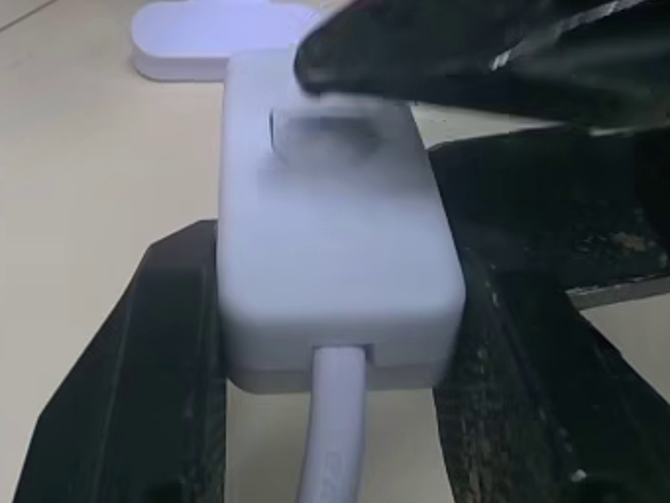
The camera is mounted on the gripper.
Of the spot at <189, 16> and the switch at <327, 217>, nearest the camera position is the switch at <327, 217>.
The estimated depth of the spot at <639, 166> from the camera is 12 cm.
Between the spot at <527, 156> and the switch at <327, 217>, the distance is 5 cm.
Measured from the camera, the closer of the spot at <213, 260> and the spot at <645, 181> is the spot at <213, 260>.
The 3D distance between the spot at <364, 34> and the spot at <645, 181> comes to 6 cm.
The real-world distance between the spot at <213, 260> and the spot at <189, 16> is approximately 22 cm.
